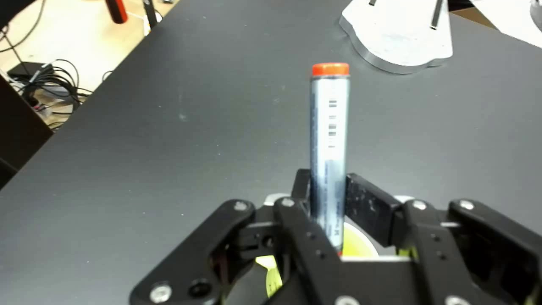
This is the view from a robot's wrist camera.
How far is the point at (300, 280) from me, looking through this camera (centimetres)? 8.8 cm
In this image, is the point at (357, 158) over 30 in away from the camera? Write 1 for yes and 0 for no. 0
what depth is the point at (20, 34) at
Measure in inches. 55.3 in
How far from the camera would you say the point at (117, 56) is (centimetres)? 137.3 cm
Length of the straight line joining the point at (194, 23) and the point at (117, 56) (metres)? 1.074 m
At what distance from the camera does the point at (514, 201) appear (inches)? 16.3 in
